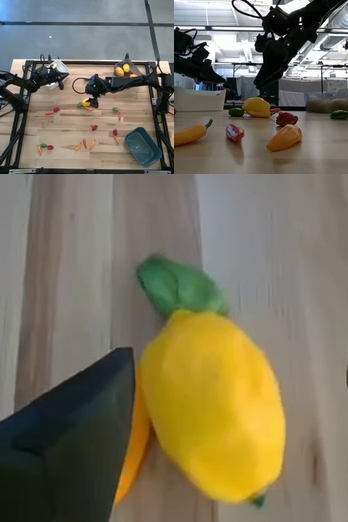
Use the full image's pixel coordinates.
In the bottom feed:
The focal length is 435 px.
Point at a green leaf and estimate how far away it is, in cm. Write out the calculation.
Pixel: (180, 289)
Endpoints: (138, 276), (226, 310)
Span in the image = sqrt((226 - 138)^2 + (310 - 276)^2) = 94 px
Physical span ≈ 4.1 cm
Depth = focal length * physical span / span in the image = 435 * 4.1 / 94 = 19.0 cm
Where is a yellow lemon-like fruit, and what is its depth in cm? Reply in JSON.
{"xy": [211, 400], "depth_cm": 14.1}
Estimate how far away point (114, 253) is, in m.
0.212
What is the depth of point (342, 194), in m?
0.210
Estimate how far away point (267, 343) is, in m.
0.189
